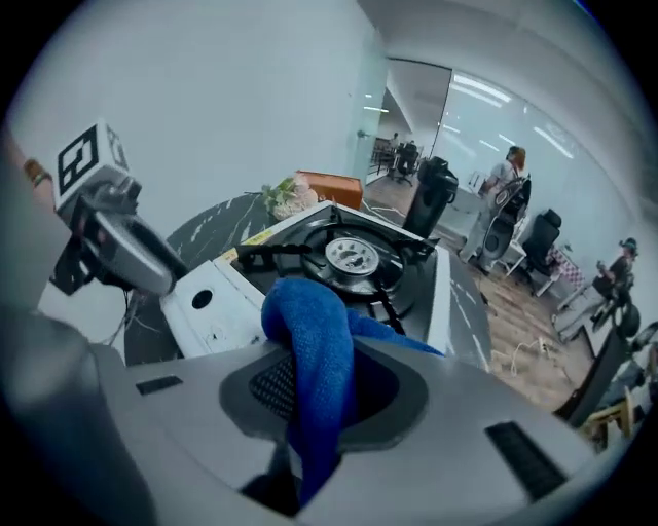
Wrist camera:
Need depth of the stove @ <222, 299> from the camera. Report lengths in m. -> 0.130 m
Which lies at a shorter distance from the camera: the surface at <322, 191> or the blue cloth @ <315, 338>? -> the blue cloth @ <315, 338>
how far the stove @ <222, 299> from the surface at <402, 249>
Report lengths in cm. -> 23.1 cm
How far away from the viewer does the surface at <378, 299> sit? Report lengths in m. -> 0.149 m
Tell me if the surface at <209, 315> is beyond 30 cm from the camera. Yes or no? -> no
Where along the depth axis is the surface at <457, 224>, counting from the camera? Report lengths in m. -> 1.950 m
